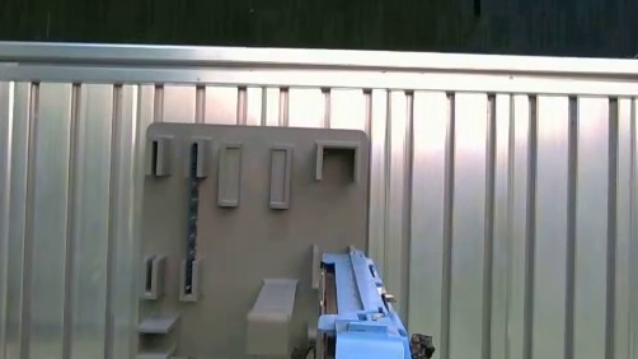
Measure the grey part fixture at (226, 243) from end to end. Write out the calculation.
Physical span ≈ 18.9 cm
Edge pixels: (141, 241), (346, 248)
Span in the image = √((346 - 141)² + (248 - 241)²) = 205 px
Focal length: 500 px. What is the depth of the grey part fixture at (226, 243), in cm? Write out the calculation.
Depth = focal length · physical span / span in the image = 500 · 18.9 / 205 = 46.1 cm
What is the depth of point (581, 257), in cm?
47.8
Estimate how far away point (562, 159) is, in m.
0.480
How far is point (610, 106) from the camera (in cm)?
48.4
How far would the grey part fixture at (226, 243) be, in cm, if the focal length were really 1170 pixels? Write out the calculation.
Depth = focal length · physical span / span in the image = 1170 · 18.9 / 205 = 107.9 cm
